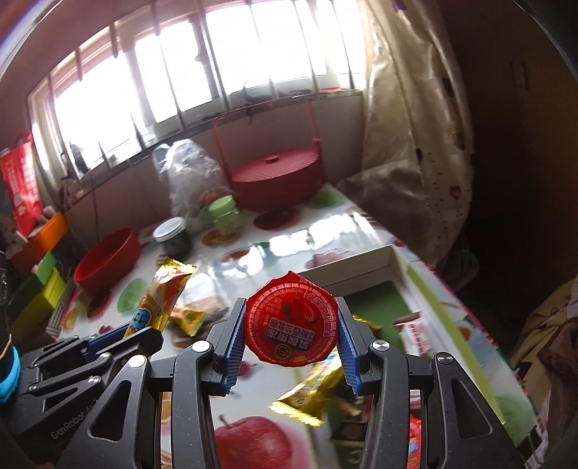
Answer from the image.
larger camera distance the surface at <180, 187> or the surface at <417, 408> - The surface at <180, 187>.
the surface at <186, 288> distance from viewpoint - 32.8 cm.
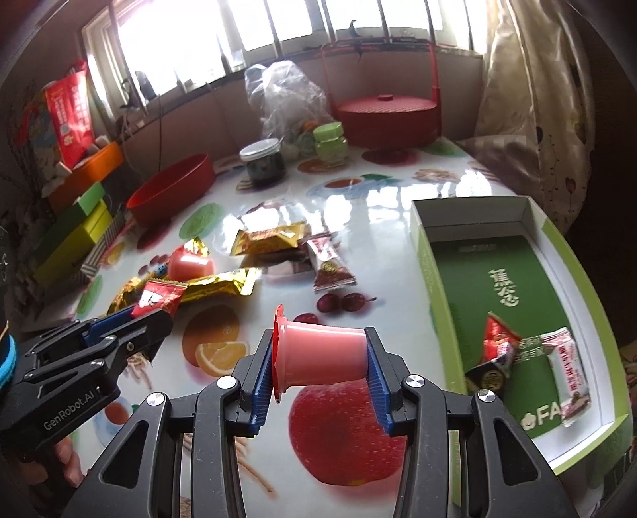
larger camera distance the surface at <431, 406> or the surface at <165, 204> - The surface at <165, 204>.
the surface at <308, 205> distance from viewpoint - 30.6 cm.
